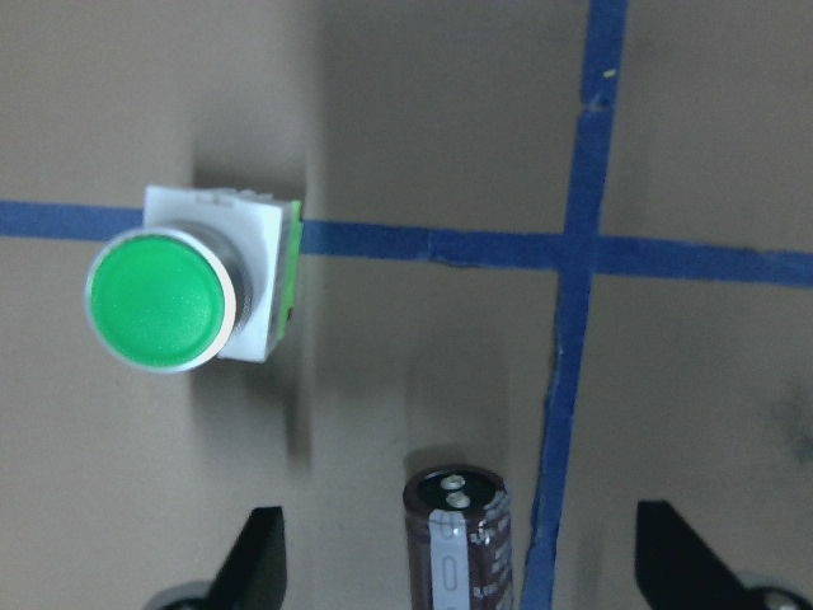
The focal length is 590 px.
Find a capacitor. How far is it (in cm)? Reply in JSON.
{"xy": [459, 517], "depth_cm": 15.3}
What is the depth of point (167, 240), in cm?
10.3
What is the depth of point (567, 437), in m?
0.179
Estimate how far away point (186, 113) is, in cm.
15.7
